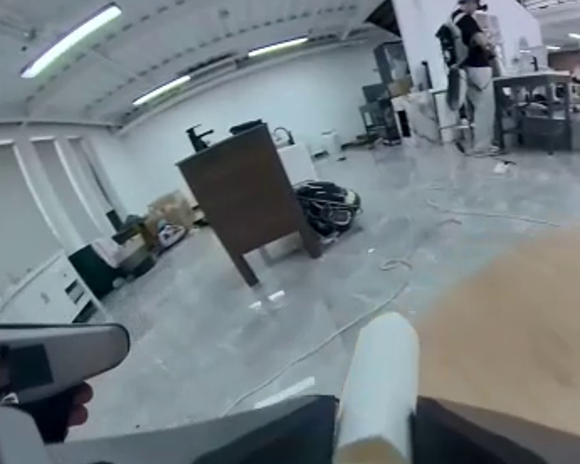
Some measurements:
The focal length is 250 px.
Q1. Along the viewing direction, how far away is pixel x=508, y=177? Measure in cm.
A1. approximately 142 cm

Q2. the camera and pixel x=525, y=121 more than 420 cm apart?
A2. no

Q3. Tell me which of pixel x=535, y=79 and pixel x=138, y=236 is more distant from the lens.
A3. pixel x=138, y=236

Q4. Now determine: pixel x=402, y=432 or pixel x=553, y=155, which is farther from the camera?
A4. pixel x=553, y=155

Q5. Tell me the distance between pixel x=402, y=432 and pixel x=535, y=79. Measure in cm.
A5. approximately 286 cm

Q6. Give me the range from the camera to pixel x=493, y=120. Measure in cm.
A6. approximately 200 cm

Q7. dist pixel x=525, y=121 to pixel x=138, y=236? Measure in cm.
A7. approximately 471 cm

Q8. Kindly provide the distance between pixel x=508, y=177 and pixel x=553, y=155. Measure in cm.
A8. approximately 81 cm

